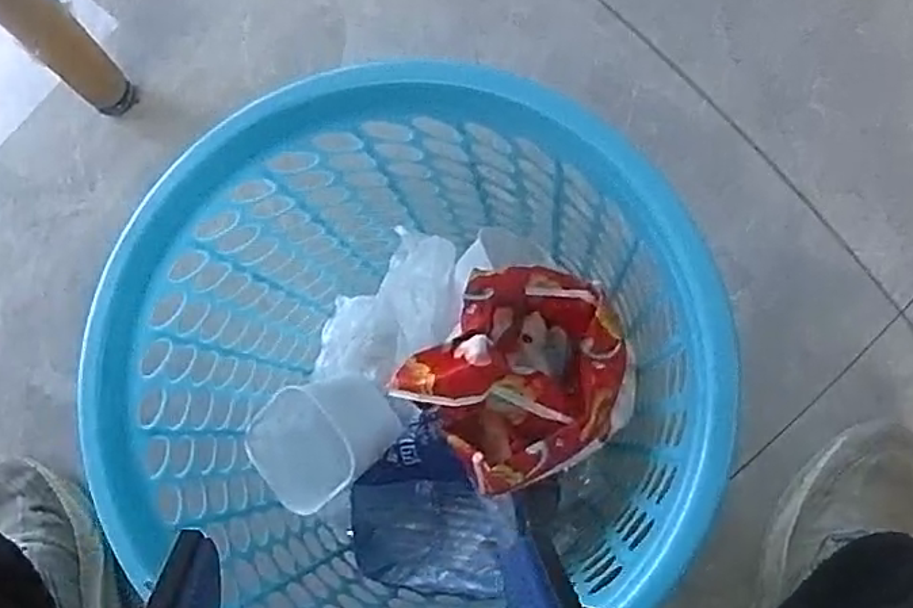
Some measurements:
Would swinging the camera left bring the blue basket at pixel x=281, y=210 closer to the middle of the image? Answer: Yes
I want a half-size crop that excludes the part of the blue basket at pixel x=281, y=210. Which half do I discard, right or left? Answer: Left
